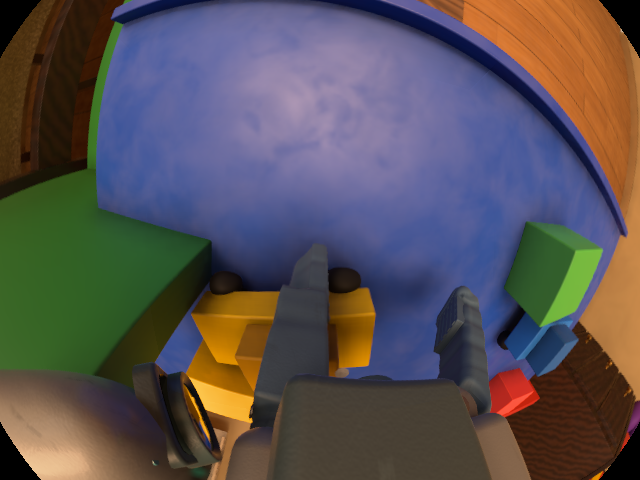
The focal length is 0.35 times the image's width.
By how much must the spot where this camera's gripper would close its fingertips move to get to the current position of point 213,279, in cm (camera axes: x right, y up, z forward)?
(-8.4, -1.3, 0.7)

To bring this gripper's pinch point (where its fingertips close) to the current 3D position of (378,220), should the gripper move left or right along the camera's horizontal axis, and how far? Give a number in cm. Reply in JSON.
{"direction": "right", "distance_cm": 4.1}

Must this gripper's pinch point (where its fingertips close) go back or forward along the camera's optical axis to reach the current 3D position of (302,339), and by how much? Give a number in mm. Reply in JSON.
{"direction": "back", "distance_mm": 83}

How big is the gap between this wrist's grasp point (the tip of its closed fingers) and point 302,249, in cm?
2.6

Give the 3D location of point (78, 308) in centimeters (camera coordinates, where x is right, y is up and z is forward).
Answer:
(-12.7, -3.6, 6.2)

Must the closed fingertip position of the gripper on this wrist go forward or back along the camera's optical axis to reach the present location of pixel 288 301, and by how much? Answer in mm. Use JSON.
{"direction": "back", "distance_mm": 67}

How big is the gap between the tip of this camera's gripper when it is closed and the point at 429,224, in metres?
0.089

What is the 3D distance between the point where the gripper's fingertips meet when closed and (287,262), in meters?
0.036

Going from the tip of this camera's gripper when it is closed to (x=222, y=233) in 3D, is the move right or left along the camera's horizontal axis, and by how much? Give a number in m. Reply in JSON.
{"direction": "left", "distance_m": 0.079}

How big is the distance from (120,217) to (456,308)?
286mm

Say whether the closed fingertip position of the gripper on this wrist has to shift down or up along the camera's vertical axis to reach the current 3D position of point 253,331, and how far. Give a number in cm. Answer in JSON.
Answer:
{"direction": "down", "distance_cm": 4.0}

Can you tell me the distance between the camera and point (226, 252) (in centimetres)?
17.1

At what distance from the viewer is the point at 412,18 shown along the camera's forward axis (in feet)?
0.281

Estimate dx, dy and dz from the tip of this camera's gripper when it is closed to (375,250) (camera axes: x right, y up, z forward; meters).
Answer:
(0.041, 0.010, 0.018)

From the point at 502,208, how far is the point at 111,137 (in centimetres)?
36.7

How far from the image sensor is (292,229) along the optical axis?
0.532ft

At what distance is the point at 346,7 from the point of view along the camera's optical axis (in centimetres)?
9.4

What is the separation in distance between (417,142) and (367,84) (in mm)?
53

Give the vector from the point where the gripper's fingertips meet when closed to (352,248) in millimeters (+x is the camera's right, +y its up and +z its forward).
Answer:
(23, 11, 18)

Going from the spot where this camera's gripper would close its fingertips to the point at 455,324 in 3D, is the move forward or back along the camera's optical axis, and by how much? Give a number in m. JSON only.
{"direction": "back", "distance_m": 0.049}
